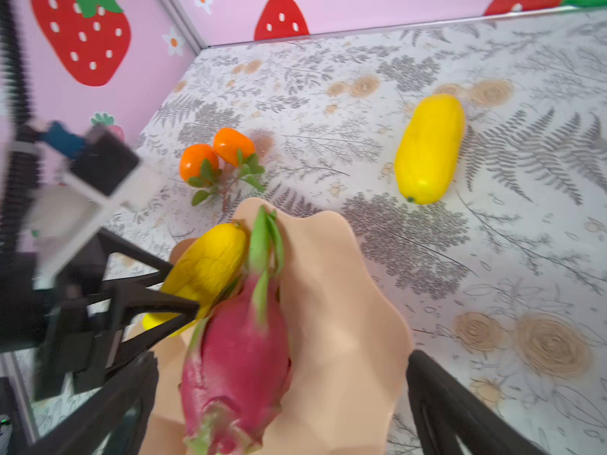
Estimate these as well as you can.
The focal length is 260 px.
> Which of the yellow fruit at pixel (426,158) and the dragon fruit at pixel (237,368) is the more distant one from the gripper's fingertips?
The yellow fruit
> Which side of the fruit bowl at pixel (348,330) are the jaws on in the picture, left or right?
Left
> Image-space vertical direction needed to move the fruit bowl at pixel (348,330) onto the yellow fruit at pixel (426,158): up or down?
Up
